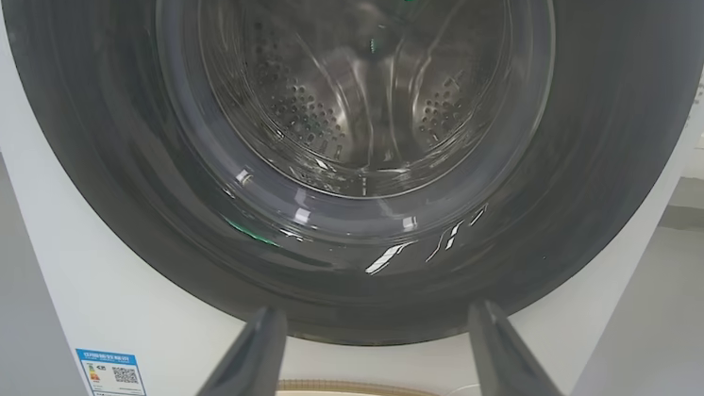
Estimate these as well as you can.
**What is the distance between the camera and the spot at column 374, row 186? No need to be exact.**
45 centimetres

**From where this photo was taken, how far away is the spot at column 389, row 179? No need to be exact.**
44 centimetres

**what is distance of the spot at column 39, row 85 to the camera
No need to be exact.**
35 centimetres

